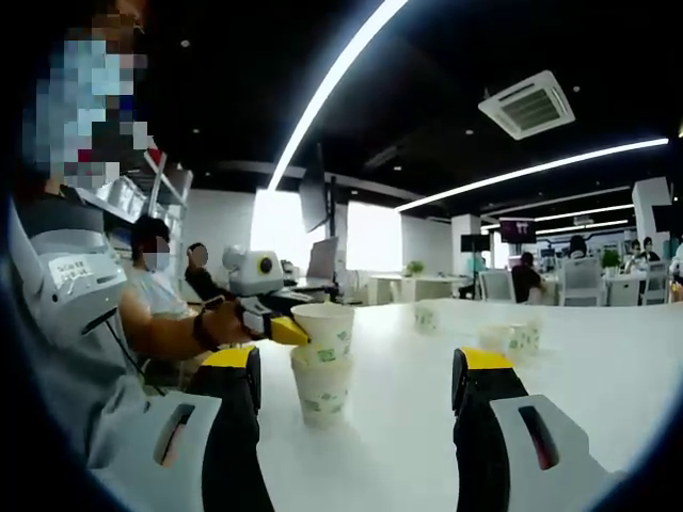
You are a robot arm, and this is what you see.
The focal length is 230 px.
### What is the depth value of the spot at pixel column 340, row 189? Roughly is fine. Reply in plain English.
About 17 feet from the camera.

### I need the actual distance from the spot at pixel column 354, row 85 to the spot at pixel column 498, row 120, not the on-screen one. Roughly is fine. Reply in plain English.
The distance is about 6 feet.

### If you stretched a string from the spot at pixel column 274, row 229 straight to the spot at pixel column 404, row 377, how long would it be? Roughly is fine. Reply in plain English.
That's roughly 16 feet.

### Tell me how far into the scene the spot at pixel column 498, row 120 sits, measured from the camera. Roughly is fine. Reply in plain English.
Approximately 6 feet.

### The spot at pixel column 404, row 377: less than 2 feet from camera?
yes

### Can you tell me which is farther away, the spot at pixel column 498, row 170 or the spot at pixel column 274, row 229? Reply in plain English.
The spot at pixel column 274, row 229 is farther.

### Does the spot at pixel column 415, row 141 appear deeper in the image than the spot at pixel column 354, row 85?
yes

